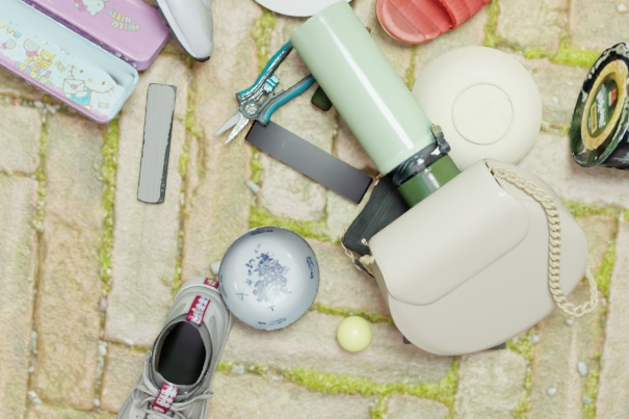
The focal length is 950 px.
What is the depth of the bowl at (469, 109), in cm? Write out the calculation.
Opposite edges: (416, 100), (541, 100)
Physical span parallel to the image plane ≈ 13.6 cm
Apparent span = 541 - 416 = 125 px
Depth = focal length * physical span / apparent span = 950 * 13.6 / 125 = 103.4 cm
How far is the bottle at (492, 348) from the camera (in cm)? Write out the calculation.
Opposite edges: (402, 341), (507, 347)
Physical span parallel to the image plane ≈ 11.8 cm
Apparent span = sqrt((507 - 402)^2 + (347 - 341)^2) = 105 px
Depth = focal length * physical span / apparent span = 950 * 11.8 / 105 = 106.8 cm
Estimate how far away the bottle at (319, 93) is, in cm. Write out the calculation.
Opposite edges: (364, 27), (321, 111)
Physical span parallel to the image plane ≈ 10.5 cm
Apparent span = sqrt((364 - 321)^2 + (111 - 27)^2) = 94 px
Depth = focal length * physical span / apparent span = 950 * 10.5 / 94 = 106.1 cm
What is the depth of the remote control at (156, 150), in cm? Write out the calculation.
Opposite edges: (162, 84), (150, 204)
Physical span parallel to the image plane ≈ 13.7 cm
Apparent span = sqrt((162 - 150)^2 + (204 - 84)^2) = 121 px
Depth = focal length * physical span / apparent span = 950 * 13.7 / 121 = 107.6 cm
